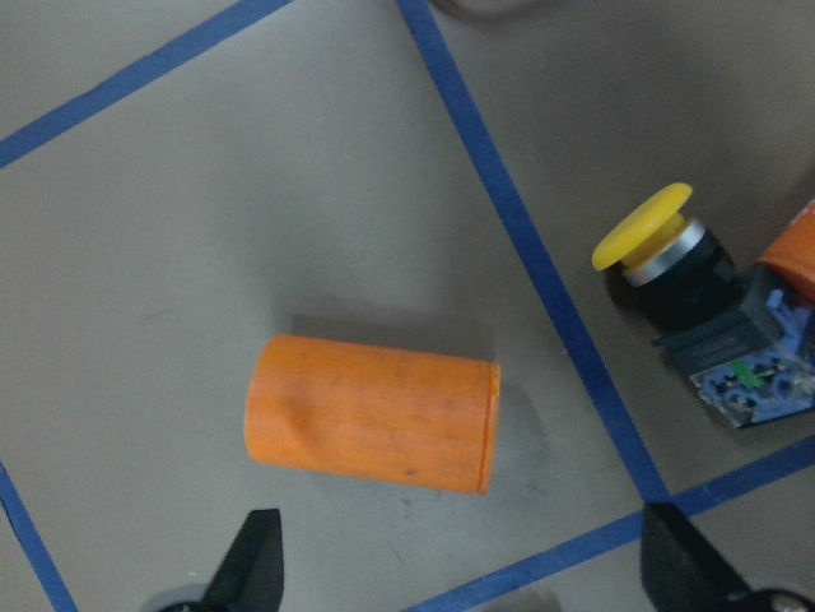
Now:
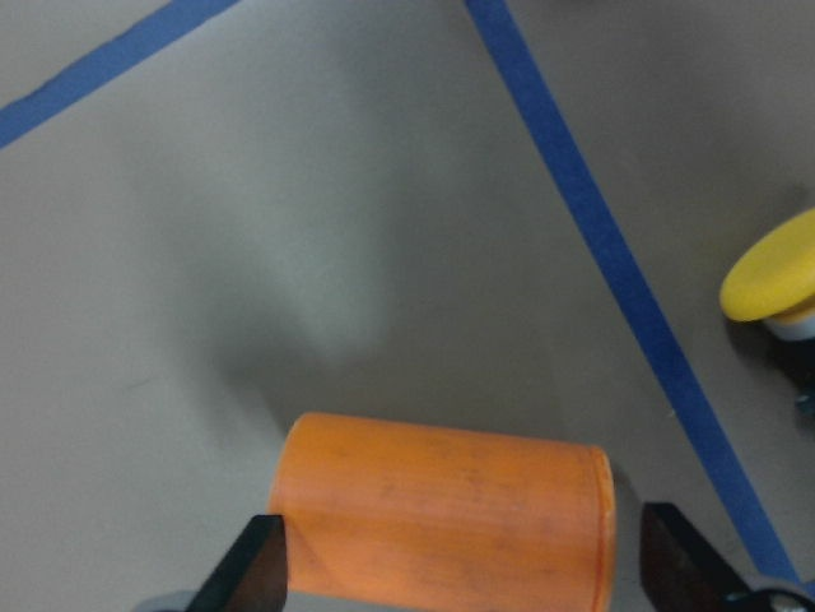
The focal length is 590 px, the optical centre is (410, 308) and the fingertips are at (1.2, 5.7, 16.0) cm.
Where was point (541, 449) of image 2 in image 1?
[453, 358]
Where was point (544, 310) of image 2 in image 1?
[467, 266]
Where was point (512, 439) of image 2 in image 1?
[434, 352]
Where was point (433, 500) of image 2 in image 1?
[369, 386]
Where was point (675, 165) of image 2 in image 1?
[567, 159]
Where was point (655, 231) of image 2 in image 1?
[551, 209]
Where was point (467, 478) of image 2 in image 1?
[395, 373]
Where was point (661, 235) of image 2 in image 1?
[556, 212]
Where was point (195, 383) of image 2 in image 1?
[198, 315]
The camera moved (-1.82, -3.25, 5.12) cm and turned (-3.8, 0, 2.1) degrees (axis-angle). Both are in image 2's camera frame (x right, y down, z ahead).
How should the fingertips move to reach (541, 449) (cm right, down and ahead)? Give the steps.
In image 1: (453, 358)
Lens distortion: small
Corrected for the turn = (453, 358) rotated by (3.8, 0, -2.1) degrees = (454, 317)
Shift in y = 317 - 449 = -132 px
Pixels from centre = 317 - 308 = 9 px
Depth = (focal length * move down - pixels from centre * move ahead) / shift = (590 * (-3.25) - 9 * 5.12) / (-132) = (-1917.5 - 46.08) / (-132) = -1963.58 / (-132) = 14.9 cm
Right of the camera = (x - centre x) * depth / focal length = (541 - 410) * 14.9 / 590 = 3.3 cm
Down from the camera = (y - centre y) * depth / focal length = (449 - 308) * 14.9 / 590 = 3.6 cm
Offset = (right, down, depth) - fingertips = (3.3, 3.6, 14.9) - (1.2, 5.7, 16.0) = (2.1, -2.1, -1.1) cm
Is that point where the fingertips would close? no
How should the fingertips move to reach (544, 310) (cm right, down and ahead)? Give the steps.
In image 1: (467, 266)
Lens distortion: small
Corrected for the turn = (467, 266) rotated by (3.8, 0, -2.1) degrees = (465, 224)
Shift in y = 224 - 310 = -86 px
Pixels from centre = 224 - 308 = -84 px
Depth = (focal length * move down - pixels from centre * move ahead) / shift = (590 * (-3.25) - (-84) * 5.12) / (-86) = (-1917.5 - (-430.08)) / (-86) = -1487.42 / (-86) = 17.3 cm
Right of the camera = (x - centre x) * depth / focal length = (544 - 410) * 17.3 / 590 = 3.9 cm
Down from the camera = (y - centre y) * depth / focal length = (310 - 308) * 17.3 / 590 = 0.1 cm
Offset = (right, down, depth) - fingertips = (3.9, 0.1, 17.3) - (1.2, 5.7, 16.0) = (2.7, -5.6, 1.3) cm
Is that point where the fingertips would close? no
